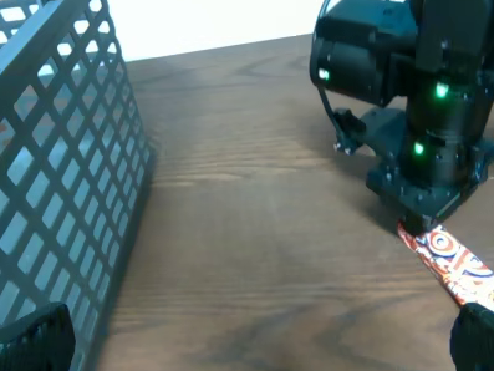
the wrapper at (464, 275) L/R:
right
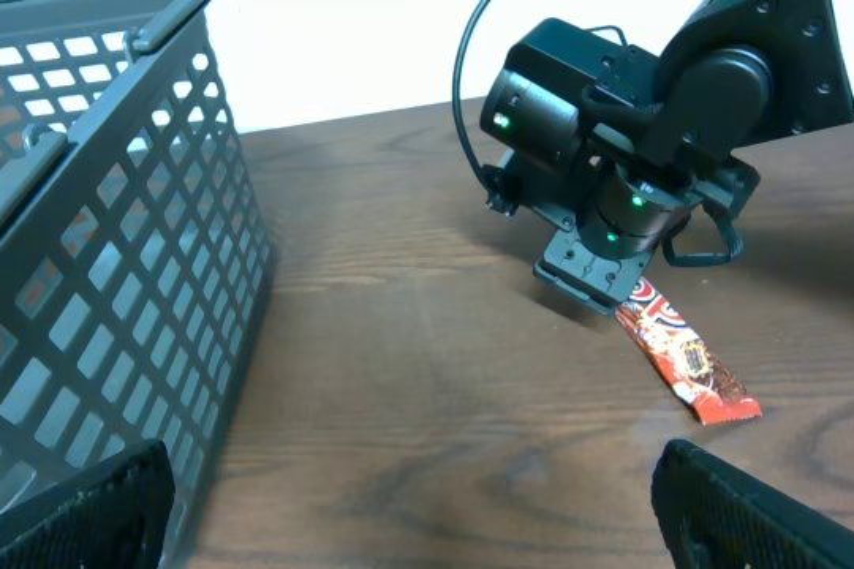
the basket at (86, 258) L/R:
left
